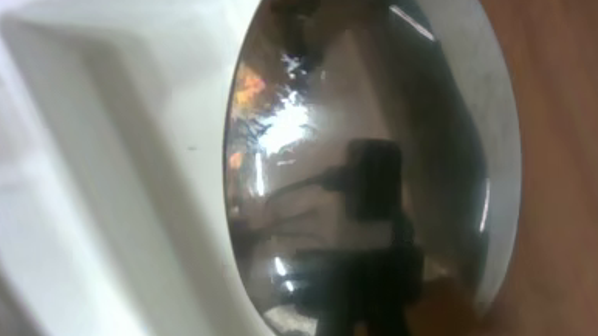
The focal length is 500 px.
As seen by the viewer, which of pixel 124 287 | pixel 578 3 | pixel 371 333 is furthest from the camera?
pixel 578 3

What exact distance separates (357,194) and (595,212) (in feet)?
0.823

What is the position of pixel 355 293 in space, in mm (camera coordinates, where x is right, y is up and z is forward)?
(9, -20, 78)

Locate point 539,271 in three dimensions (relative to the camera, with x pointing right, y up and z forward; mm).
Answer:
(137, -59, 267)

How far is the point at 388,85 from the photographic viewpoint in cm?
7.8

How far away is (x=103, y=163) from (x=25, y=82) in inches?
1.71

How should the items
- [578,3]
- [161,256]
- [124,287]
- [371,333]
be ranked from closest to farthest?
[371,333], [124,287], [161,256], [578,3]

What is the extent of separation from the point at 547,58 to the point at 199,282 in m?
0.223

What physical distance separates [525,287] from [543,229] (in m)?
0.034

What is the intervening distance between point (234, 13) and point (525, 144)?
0.169 meters

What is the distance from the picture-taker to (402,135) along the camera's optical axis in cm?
7.8

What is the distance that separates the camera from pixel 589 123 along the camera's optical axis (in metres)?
0.269

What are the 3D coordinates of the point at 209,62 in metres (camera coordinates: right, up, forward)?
(-0.043, 0.051, 0.260)

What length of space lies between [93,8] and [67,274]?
125 mm

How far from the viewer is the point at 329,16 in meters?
0.080

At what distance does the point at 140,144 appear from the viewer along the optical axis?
0.258 metres

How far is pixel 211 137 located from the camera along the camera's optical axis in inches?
10.23

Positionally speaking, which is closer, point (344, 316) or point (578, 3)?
point (344, 316)

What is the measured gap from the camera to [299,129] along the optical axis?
0.080 metres

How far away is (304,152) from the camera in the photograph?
8.0 cm

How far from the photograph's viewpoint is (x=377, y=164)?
77 millimetres

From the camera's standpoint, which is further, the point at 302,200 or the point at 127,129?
the point at 127,129

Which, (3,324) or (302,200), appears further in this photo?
(3,324)
